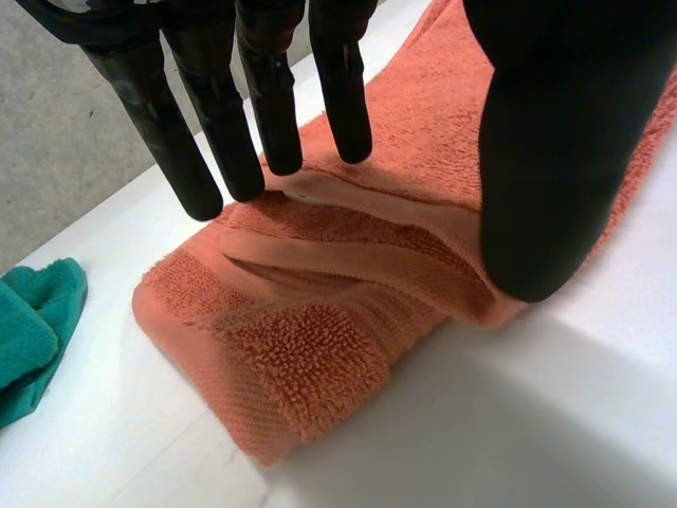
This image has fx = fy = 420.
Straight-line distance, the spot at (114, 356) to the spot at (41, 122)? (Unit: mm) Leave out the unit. 468
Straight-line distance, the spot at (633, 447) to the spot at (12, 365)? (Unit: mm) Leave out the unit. 288
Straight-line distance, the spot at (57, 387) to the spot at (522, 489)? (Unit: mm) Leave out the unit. 243
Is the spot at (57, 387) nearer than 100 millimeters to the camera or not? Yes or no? No
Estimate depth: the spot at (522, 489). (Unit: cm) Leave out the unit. 10.8
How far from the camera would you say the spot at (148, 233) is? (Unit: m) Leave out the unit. 0.359
